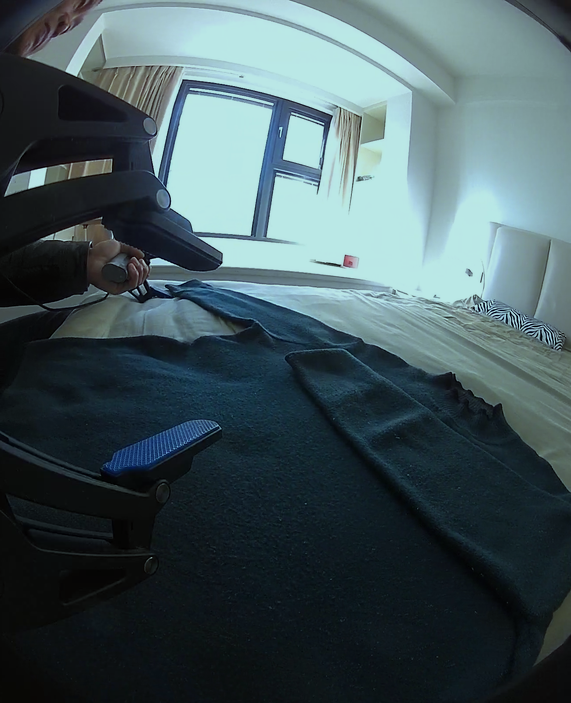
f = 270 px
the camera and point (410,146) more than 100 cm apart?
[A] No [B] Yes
B

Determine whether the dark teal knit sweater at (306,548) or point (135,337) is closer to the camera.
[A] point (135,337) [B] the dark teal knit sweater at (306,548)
B

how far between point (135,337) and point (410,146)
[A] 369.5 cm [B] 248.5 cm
B

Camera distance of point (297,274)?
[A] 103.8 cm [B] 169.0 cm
B

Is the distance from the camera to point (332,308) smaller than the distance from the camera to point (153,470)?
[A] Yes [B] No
B

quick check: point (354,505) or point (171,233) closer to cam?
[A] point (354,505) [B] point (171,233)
B

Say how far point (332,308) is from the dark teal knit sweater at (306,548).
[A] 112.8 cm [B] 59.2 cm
B

